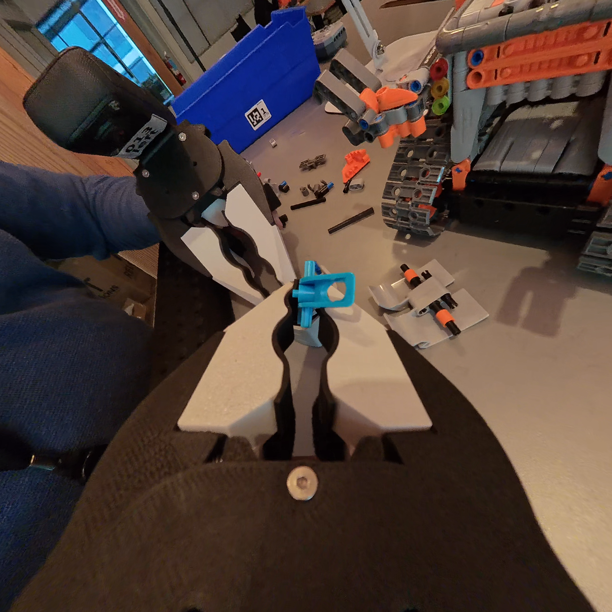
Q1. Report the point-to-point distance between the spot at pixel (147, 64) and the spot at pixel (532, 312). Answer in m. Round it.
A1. 6.55 meters

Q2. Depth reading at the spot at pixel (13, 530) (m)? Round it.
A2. 0.16 meters

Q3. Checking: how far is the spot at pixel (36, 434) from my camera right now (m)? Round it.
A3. 0.19 meters

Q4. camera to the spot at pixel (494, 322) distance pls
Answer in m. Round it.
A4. 0.15 meters

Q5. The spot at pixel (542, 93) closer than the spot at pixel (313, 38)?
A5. yep

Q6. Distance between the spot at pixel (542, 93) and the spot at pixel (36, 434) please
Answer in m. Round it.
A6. 0.36 meters

